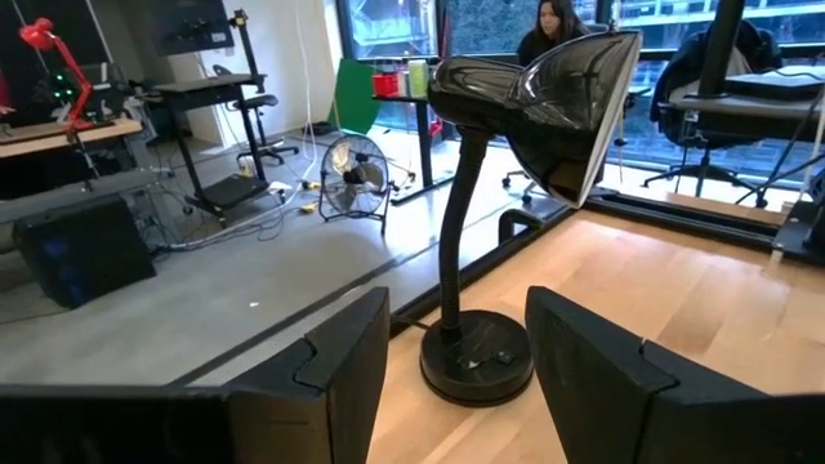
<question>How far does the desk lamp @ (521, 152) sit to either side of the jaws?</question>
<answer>0.074m right</answer>
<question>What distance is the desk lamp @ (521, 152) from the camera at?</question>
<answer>approx. 0.337m</answer>
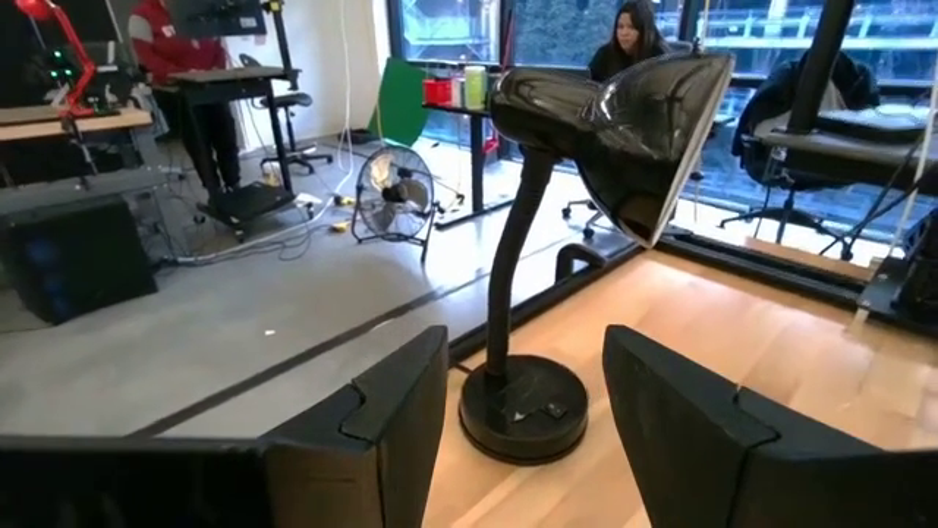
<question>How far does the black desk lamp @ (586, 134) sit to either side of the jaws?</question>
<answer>0.067m right</answer>
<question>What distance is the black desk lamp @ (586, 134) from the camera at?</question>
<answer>approx. 0.326m</answer>
